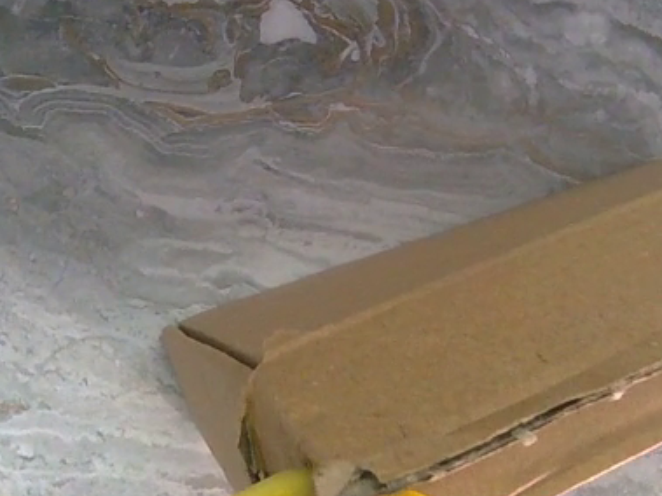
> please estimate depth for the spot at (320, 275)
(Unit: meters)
0.247
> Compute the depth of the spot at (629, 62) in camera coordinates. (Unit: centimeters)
30.2
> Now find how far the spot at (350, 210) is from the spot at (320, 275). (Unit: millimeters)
28
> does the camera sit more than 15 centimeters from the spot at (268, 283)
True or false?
true
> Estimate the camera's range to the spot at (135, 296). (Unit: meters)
0.231
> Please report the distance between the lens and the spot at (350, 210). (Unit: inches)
10.1
